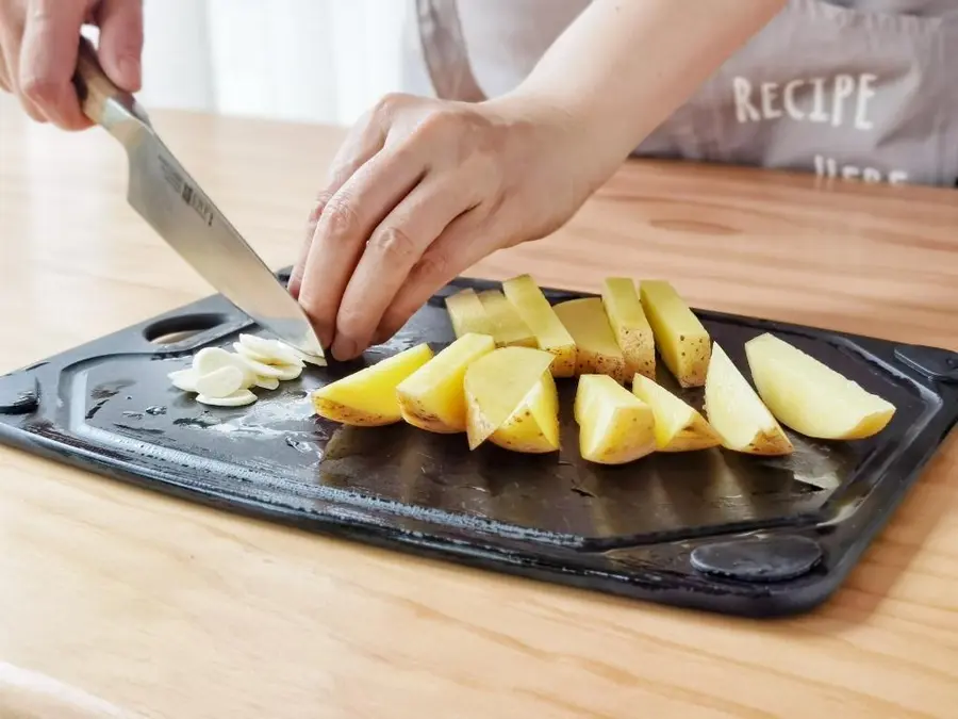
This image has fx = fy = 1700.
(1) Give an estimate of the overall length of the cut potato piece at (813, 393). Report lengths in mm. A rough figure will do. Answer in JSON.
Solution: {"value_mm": 76}
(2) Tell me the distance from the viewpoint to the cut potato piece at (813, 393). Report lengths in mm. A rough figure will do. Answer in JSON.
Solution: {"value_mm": 830}
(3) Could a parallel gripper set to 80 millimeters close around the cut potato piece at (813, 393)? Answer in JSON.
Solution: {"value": true}
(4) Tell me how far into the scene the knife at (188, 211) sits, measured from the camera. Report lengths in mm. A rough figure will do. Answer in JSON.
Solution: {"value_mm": 940}
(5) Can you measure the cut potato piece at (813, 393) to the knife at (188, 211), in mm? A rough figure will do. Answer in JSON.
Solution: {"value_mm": 355}
